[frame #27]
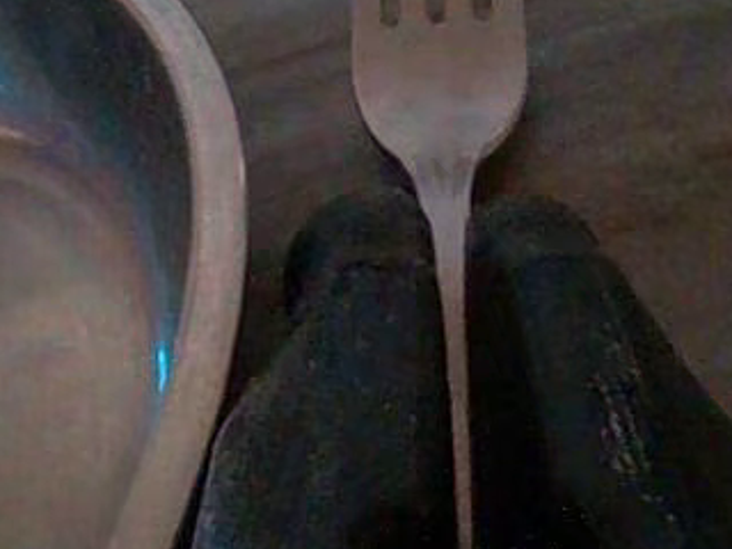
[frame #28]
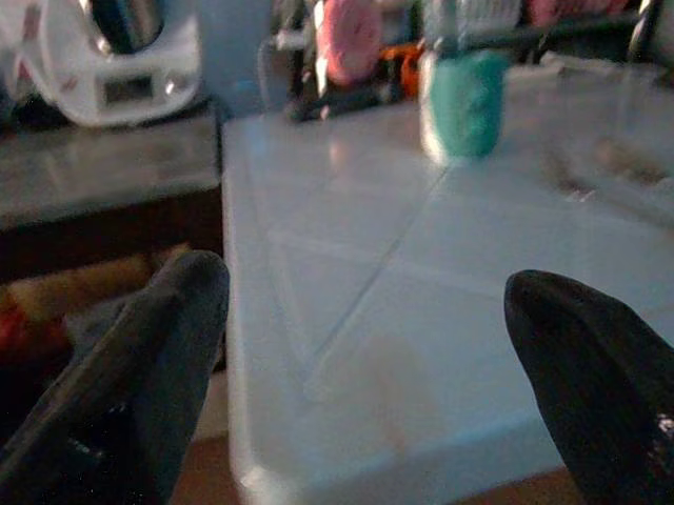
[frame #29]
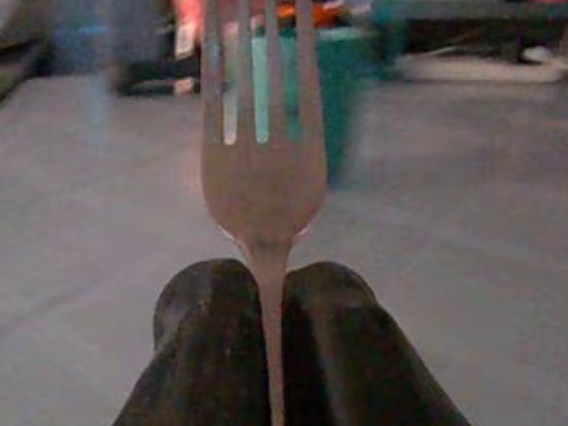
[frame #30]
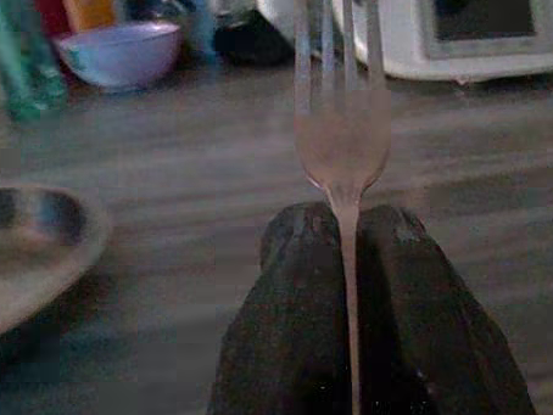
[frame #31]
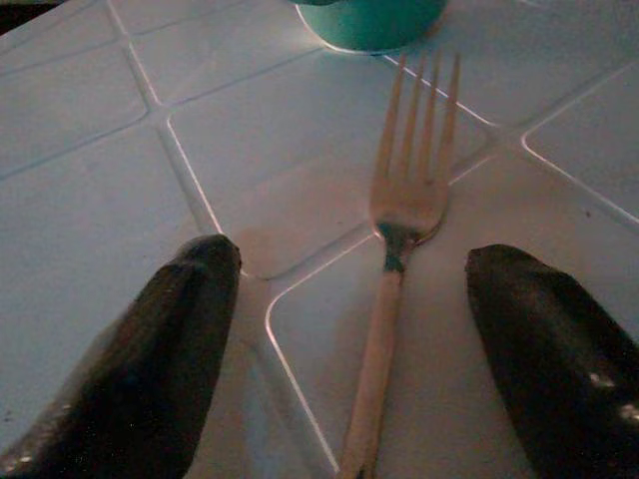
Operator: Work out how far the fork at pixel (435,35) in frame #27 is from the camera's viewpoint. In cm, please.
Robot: 12.4 centimetres.
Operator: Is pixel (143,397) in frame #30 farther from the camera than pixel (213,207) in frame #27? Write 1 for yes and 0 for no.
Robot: 1
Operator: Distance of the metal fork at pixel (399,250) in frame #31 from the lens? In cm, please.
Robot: 11.1 centimetres.
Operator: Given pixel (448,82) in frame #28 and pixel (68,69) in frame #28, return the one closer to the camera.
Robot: Pixel (448,82) in frame #28.
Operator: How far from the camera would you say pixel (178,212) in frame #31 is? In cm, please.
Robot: 12.3 centimetres.
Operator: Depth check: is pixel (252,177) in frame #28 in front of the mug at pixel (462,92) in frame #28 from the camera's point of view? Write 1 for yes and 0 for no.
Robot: 0
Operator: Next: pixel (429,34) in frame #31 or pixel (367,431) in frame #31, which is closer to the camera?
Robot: Pixel (367,431) in frame #31.
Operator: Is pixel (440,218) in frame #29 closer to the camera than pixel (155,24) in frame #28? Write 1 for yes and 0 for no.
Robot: 1
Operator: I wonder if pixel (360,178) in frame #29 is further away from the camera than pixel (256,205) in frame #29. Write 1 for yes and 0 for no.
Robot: 1
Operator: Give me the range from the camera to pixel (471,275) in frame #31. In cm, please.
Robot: 9.9 centimetres.
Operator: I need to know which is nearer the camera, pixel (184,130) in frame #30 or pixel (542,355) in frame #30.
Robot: Pixel (542,355) in frame #30.
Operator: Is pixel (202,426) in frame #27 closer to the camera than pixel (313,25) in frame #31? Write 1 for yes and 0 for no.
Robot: 1
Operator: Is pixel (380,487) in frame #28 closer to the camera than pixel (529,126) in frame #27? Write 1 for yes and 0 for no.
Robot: 0
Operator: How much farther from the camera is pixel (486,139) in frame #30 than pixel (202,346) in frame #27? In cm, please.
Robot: 27.6 centimetres.
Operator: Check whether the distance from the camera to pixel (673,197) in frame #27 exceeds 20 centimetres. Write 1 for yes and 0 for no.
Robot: 0
